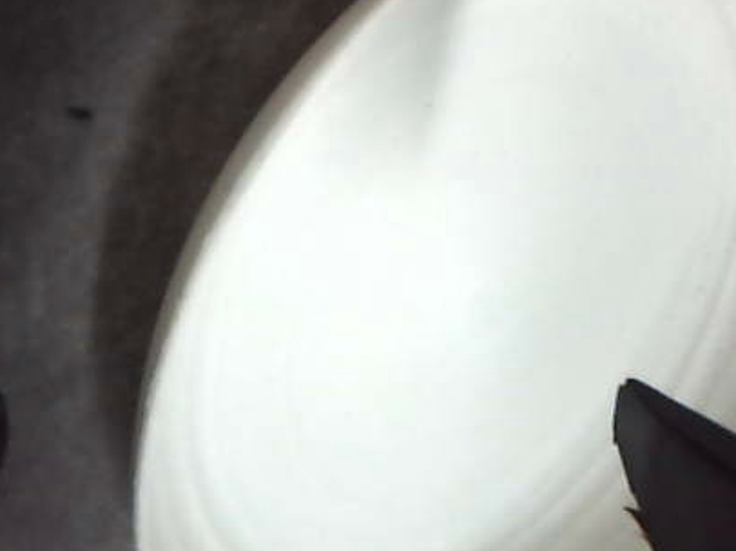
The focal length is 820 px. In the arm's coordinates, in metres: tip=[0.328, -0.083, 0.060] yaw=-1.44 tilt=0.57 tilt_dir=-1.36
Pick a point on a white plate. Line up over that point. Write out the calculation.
White plate: pixel (541, 180)
Going straight down, the gripper lands at: (220, 323)
Error right in the image ≈ 0.083 m
Error up in the image ≈ 0.013 m
Image right, in the arm's axes = (cos(yaw), sin(yaw)) = (cos(-1.44), sin(-1.44)) = (0.130, -0.991)
Image up, in the arm's axes = (-sin(yaw), cos(yaw)) = (0.991, 0.130)
Move = error right × image right + error up × image up = 0.083 × (0.130, -0.991) + 0.013 × (0.991, 0.130) = (0.024, -0.081) m
Goal = tip + move = (0.328, -0.083) + (0.024, -0.081) = (0.352, -0.164) m
Distance to move = √(0.024² + (-0.081)²) = 0.084 m
Lined up before moving (within 0.02 m)? 0.084 ≥ 0.02, so no
